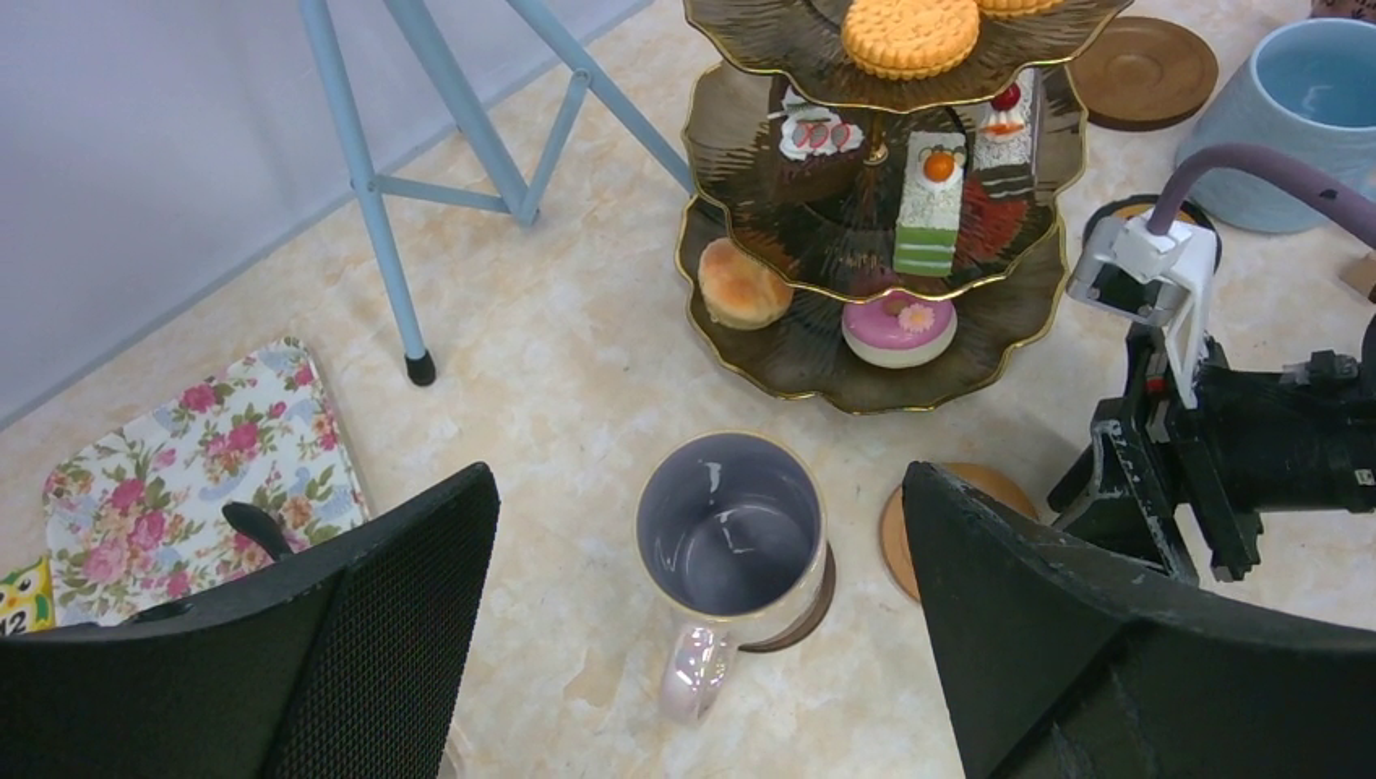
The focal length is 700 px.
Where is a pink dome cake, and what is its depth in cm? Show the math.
Location: (901, 325)
Endpoints: (842, 329), (954, 329)
Apparent span = 954 - 842 = 112 px
True span: about 6.7 cm
Depth = focal length * true span / apparent span = 700 * 6.7 / 112 = 41.9 cm
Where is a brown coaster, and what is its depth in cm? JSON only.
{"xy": [1144, 73], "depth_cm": 52.1}
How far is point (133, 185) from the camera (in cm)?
52.3
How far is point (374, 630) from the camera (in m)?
0.09
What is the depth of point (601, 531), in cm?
44.2
